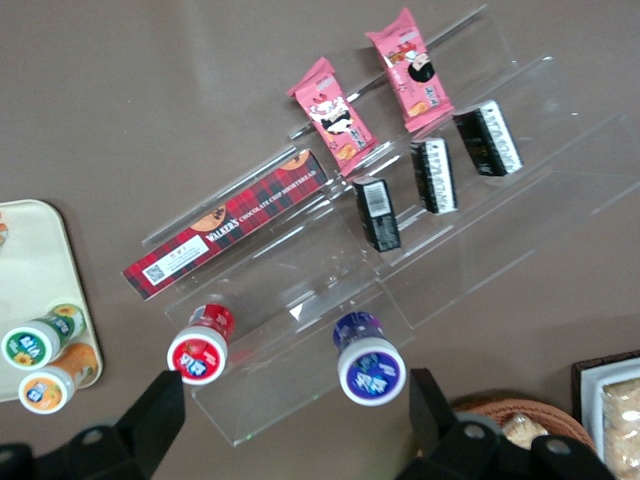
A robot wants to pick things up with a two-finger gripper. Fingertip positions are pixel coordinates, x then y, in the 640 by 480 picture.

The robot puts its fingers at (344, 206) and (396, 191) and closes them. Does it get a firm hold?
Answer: Yes

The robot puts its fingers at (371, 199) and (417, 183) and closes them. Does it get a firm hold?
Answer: No

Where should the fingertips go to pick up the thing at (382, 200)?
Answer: [[352, 222], [398, 209]]

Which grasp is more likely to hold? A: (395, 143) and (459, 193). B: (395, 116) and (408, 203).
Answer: A

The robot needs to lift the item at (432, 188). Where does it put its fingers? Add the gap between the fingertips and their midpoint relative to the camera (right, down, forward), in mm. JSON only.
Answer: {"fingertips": [[423, 216], [438, 134]], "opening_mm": 87, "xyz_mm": [112, -68, 406]}

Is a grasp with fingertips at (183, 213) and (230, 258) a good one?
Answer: Yes

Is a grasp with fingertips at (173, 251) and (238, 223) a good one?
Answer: No

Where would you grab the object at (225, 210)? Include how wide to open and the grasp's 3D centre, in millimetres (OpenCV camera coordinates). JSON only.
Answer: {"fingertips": [[212, 198], [245, 245]], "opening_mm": 64, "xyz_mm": [-106, -21, 431]}

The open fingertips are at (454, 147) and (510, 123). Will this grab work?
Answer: Yes

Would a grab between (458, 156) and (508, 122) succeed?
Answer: Yes

